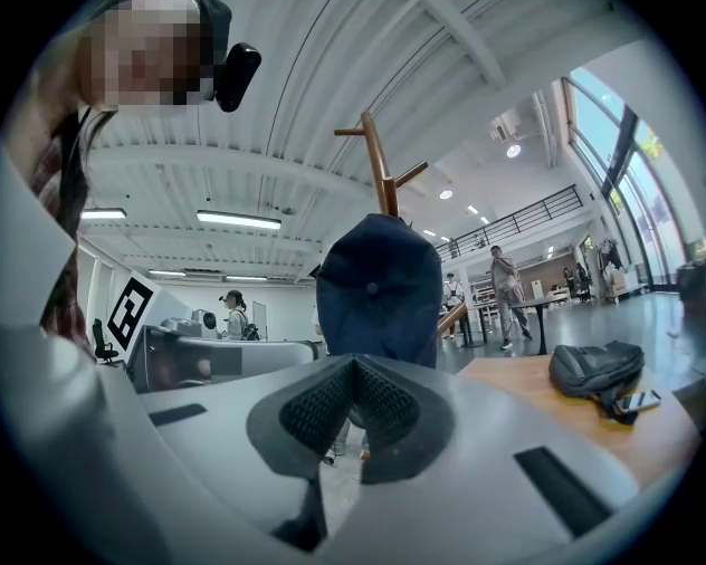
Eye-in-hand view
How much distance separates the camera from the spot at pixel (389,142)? 58.5 in
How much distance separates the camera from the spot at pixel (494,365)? 34.6 in
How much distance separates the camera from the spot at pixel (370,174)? 77.4 in
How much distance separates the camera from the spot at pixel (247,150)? 53.2 in
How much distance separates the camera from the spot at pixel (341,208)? 105.1 in
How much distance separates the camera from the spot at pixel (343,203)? 100.7 in
